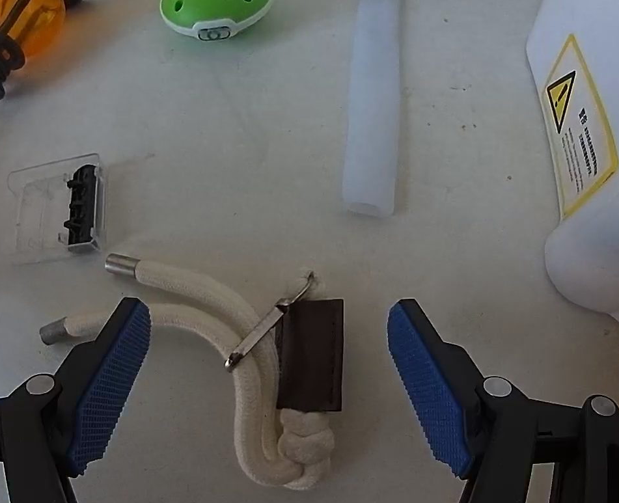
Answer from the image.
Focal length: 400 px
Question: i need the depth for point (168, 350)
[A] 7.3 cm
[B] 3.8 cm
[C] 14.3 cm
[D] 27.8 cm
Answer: C

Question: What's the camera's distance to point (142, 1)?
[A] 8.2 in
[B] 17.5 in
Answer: A

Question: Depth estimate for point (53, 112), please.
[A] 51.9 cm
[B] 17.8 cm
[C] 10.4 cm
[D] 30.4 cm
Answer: B

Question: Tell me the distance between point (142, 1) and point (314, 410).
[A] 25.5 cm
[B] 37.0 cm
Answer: A

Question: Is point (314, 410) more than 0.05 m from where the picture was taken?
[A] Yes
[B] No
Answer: A

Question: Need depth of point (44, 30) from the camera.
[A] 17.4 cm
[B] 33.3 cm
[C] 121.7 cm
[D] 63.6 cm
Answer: A

